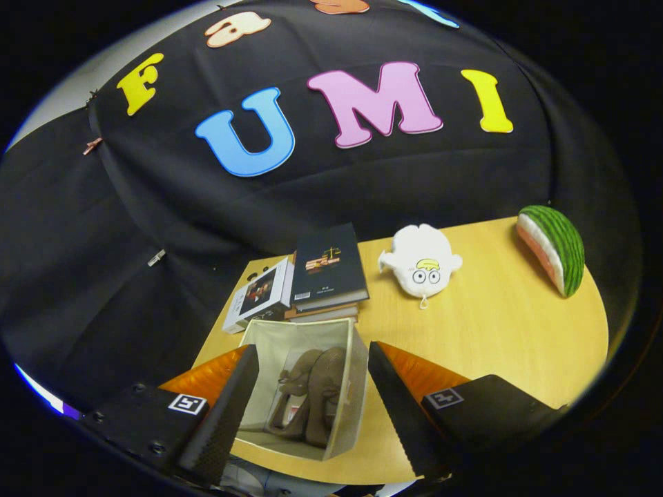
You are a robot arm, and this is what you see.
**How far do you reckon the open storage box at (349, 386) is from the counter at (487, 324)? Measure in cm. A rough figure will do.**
34

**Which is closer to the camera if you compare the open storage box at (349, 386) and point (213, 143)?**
open storage box at (349, 386)

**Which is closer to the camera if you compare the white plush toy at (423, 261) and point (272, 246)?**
white plush toy at (423, 261)

